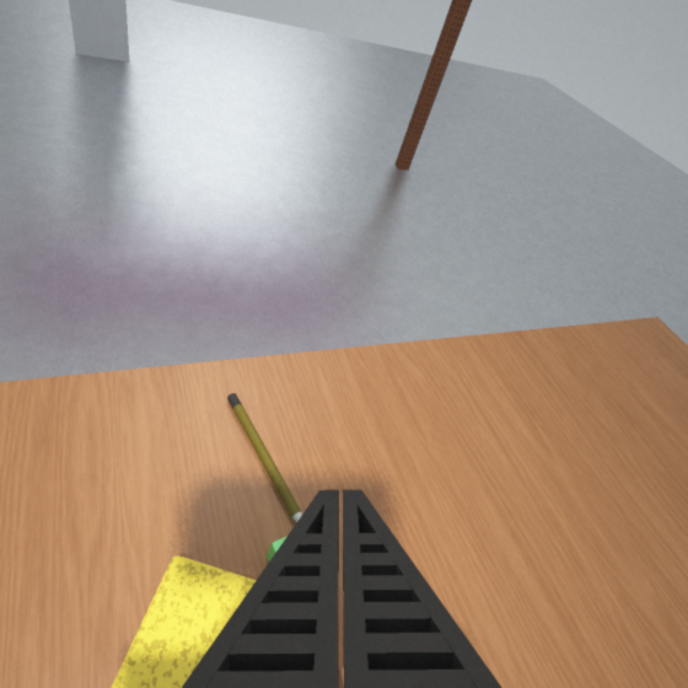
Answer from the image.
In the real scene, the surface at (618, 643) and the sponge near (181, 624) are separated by 0.3 meters, point to point.
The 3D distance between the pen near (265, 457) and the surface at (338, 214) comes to 1.8 meters.
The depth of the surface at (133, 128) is 2.1 meters.
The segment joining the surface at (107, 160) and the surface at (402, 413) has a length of 1.9 meters.
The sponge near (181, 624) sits 0.3 meters from the camera.
